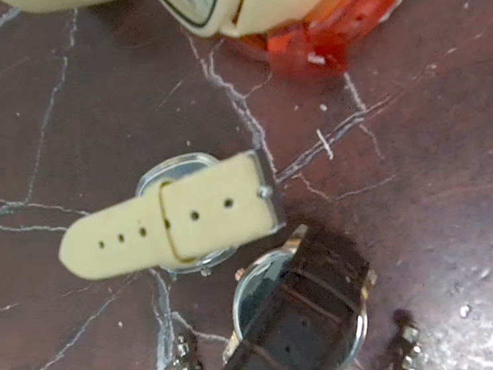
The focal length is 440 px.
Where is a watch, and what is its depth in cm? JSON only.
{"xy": [201, 214], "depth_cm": 8.3}
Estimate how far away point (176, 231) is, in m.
0.086
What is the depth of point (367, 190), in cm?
13.3
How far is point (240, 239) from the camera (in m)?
0.084
